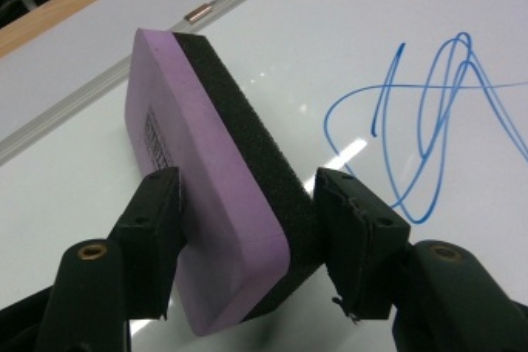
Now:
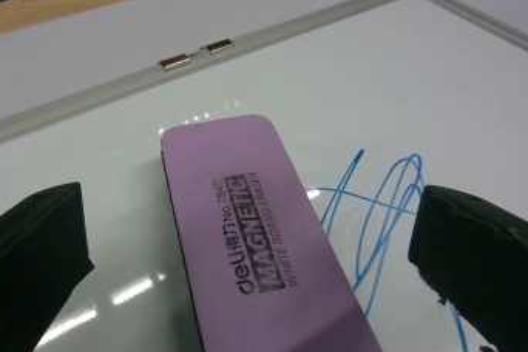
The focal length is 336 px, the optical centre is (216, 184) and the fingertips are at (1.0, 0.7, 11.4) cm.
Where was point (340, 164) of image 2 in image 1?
[382, 61]
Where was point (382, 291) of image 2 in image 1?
[451, 162]
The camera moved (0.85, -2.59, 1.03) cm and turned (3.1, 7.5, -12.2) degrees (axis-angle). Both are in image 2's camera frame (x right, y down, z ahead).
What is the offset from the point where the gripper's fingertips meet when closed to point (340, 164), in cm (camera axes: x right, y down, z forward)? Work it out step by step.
In image 1: (382, 61)
Lens distortion: small
Without the rotation = (382, 61) rotated by (-3.1, -7.5, 12.2) degrees = (347, 118)
Parallax in y = 118 − 164 = -46 px
Pixels from centre = 118 − 184 = -66 px
Depth = (focal length × move down − pixels from centre × move ahead) ÷ parallax = (336 × (-2.59) − (-66) × 1.03) ÷ (-46) = (-870.24 − (-67.98)) ÷ (-46) = -802.26 ÷ (-46) = 17.4 cm
Right of the camera = (x − centre x) × depth ÷ focal length = (340 − 216) × 17.4 ÷ 336 = 6.4 cm
Down from the camera = (y − centre y) × depth ÷ focal length = (164 − 184) × 17.4 ÷ 336 = -1.0 cm
Offset = (right, down, depth) − fingertips = (6.4, -1.0, 17.4) − (1.0, 0.7, 11.4) = (5.4, -1.7, 6.0) cm
Would closing now pinch that exact spot? no
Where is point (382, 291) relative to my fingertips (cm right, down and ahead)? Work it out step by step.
In image 1: (451, 162)
Lens distortion: small
Without the rotation = (451, 162) rotated by (-3.1, -7.5, 12.2) degrees = (389, 223)
Parallax in y = 223 − 291 = -68 px
Pixels from centre = 223 − 184 = 39 px
Depth = (focal length × move down − pixels from centre × move ahead) ÷ parallax = (336 × (-2.59) − 39 × 1.03) ÷ (-68) = (-870.24 − 40.17) ÷ (-68) = -910.41 ÷ (-68) = 13.4 cm
Right of the camera = (x − centre x) × depth ÷ focal length = (382 − 216) × 13.4 ÷ 336 = 6.6 cm
Down from the camera = (y − centre y) × depth ÷ focal length = (291 − 184) × 13.4 ÷ 336 = 4.3 cm
Offset = (right, down, depth) − fingertips = (6.6, 4.3, 13.4) − (1.0, 0.7, 11.4) = (5.6, 3.6, 2.0) cm
Would closing now pinch that exact spot? no
